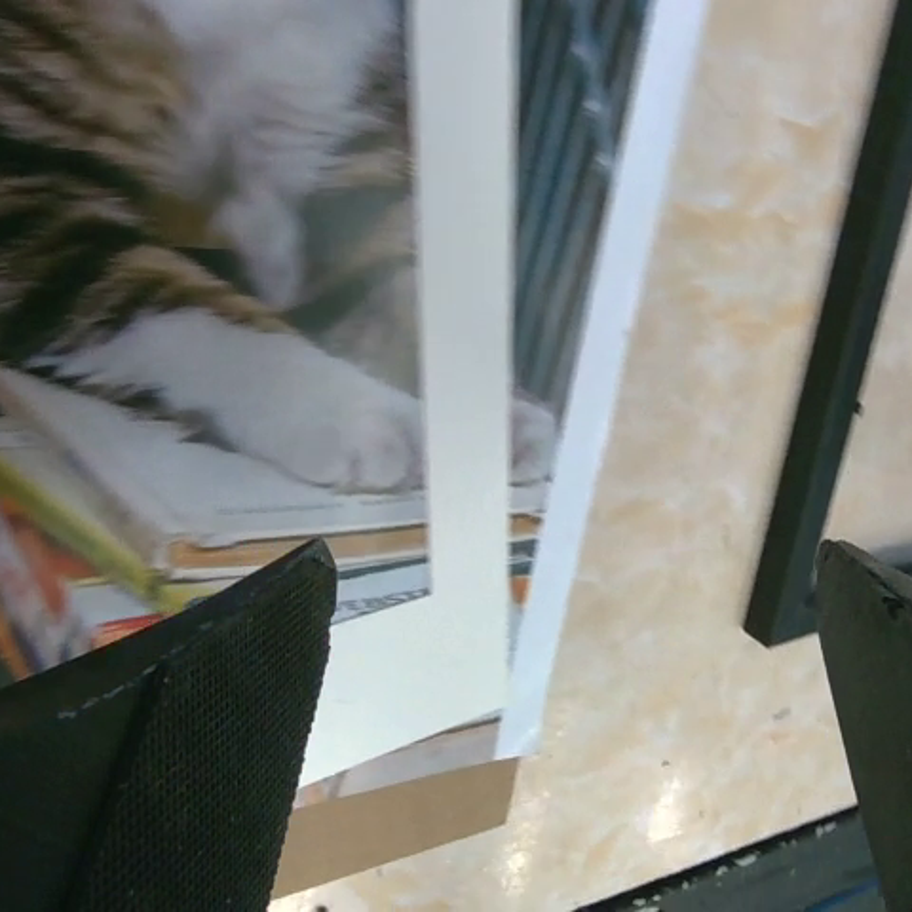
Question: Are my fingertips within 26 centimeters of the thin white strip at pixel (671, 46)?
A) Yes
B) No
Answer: A

